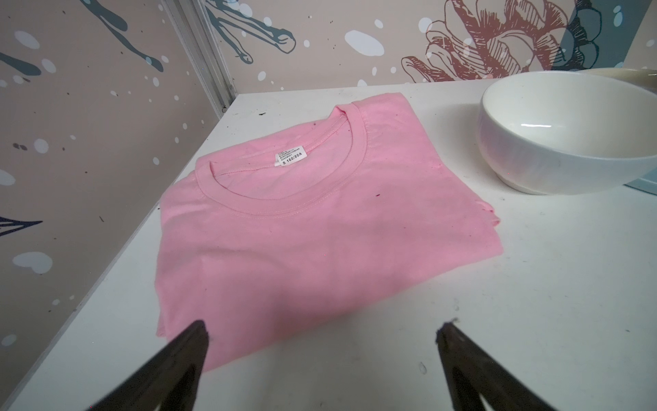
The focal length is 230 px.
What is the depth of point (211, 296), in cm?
17.2
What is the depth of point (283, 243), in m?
0.194
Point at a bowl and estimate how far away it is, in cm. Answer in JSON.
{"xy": [566, 133], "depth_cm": 20.5}
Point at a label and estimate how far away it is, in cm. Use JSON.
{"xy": [295, 154], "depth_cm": 25.8}
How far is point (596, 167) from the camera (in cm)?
14.6
